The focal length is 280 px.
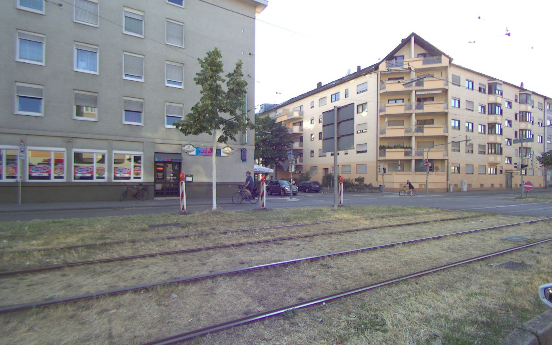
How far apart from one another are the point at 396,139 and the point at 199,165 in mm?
27894

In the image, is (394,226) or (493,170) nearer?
(394,226)

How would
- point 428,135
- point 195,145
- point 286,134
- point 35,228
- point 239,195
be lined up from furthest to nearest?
1. point 286,134
2. point 428,135
3. point 195,145
4. point 239,195
5. point 35,228

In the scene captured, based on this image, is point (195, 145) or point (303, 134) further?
point (303, 134)

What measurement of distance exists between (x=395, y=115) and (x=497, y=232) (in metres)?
33.3

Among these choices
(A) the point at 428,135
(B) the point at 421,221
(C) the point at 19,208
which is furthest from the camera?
(A) the point at 428,135

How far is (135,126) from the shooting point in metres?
18.0

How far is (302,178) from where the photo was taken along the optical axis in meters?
46.9

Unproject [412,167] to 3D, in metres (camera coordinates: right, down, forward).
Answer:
(17.61, -0.86, 37.05)

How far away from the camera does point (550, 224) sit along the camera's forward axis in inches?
347

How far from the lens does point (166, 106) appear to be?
62.6 feet

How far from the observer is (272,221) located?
28.4 ft

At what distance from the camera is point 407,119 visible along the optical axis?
121 ft

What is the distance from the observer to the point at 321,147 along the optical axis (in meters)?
13.1

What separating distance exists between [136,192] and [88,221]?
10.7m

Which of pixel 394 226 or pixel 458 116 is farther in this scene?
pixel 458 116

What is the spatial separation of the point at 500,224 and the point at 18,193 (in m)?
21.3

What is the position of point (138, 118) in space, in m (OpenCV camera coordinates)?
(-9.54, -3.67, 19.28)

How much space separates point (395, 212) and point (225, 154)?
1362cm

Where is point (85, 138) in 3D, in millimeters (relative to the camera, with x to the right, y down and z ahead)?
(-11356, -2055, 16703)

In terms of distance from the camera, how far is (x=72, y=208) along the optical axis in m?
13.5

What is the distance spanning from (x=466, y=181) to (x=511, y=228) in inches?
1428

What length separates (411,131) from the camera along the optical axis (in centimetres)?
3515
